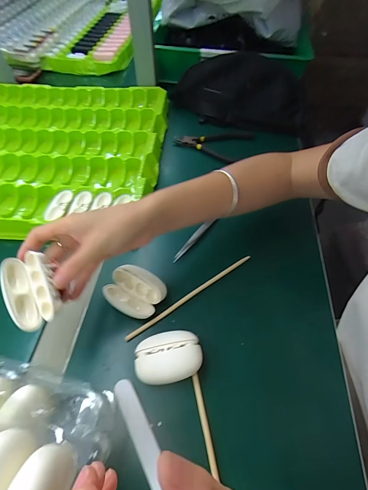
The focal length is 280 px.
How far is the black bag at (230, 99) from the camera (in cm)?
56.1
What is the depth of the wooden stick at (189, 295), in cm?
34.9
